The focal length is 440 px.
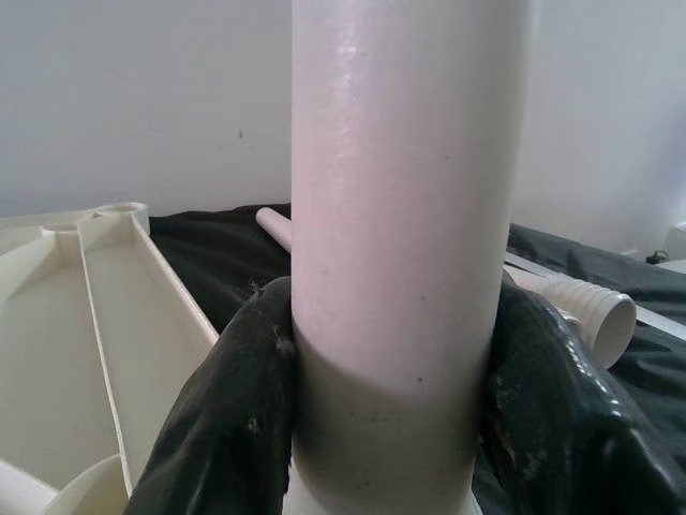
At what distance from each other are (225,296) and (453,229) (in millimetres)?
279

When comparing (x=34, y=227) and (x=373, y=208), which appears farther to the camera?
(x=34, y=227)

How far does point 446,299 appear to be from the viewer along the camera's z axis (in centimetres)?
6.3

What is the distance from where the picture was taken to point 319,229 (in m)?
0.066

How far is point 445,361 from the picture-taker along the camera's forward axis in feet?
0.215

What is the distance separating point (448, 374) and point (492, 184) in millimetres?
29

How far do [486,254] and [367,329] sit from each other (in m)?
0.021

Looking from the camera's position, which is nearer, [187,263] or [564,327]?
[564,327]

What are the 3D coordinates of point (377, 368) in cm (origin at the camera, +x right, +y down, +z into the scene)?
(0.5, 1.7, 6.5)

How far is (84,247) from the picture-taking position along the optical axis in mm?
390

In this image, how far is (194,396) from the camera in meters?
0.060

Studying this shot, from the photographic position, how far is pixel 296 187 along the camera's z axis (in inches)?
2.77

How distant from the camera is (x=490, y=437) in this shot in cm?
7.0

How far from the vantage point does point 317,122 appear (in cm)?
6.4

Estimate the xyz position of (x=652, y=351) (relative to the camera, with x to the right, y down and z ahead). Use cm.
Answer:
(20.7, 6.6, 29.5)

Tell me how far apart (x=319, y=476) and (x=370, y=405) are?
1.9cm

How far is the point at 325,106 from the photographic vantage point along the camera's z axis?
0.063m

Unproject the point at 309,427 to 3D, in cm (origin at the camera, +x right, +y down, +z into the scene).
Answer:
(-0.6, 3.0, 7.5)

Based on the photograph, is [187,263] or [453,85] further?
[187,263]
